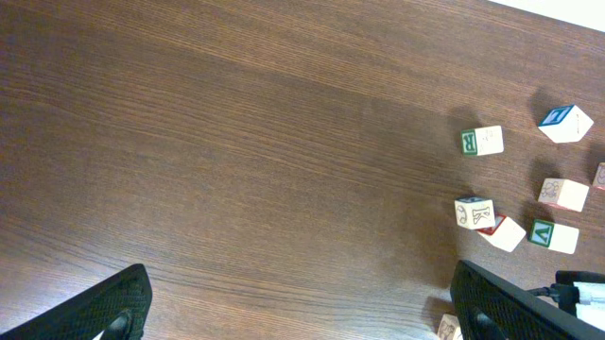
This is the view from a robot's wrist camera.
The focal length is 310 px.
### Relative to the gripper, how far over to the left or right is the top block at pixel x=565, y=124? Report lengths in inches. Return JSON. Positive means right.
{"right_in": 11.8}

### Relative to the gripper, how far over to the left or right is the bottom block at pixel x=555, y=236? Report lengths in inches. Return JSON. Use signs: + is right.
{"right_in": 11.4}

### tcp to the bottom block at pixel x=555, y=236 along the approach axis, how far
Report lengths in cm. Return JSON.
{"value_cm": 21.1}

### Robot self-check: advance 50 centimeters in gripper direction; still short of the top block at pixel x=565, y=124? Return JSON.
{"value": false}

